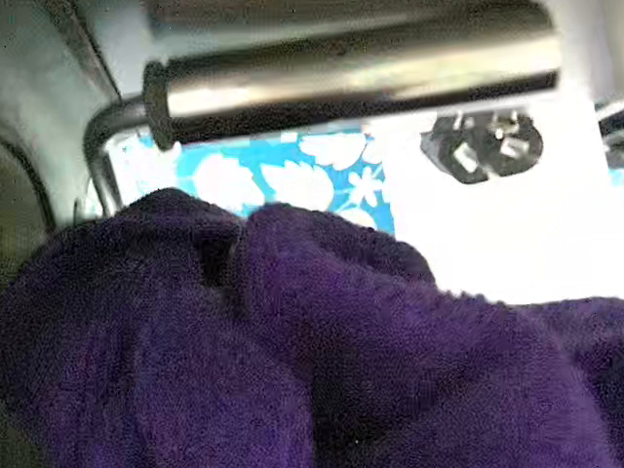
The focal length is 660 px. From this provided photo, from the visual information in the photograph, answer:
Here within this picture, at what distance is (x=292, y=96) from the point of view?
107 millimetres

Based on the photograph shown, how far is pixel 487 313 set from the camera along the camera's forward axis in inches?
3.38

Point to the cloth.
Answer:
(333, 400)

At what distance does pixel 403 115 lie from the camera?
0.116m

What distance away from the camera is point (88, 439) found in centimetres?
7.8
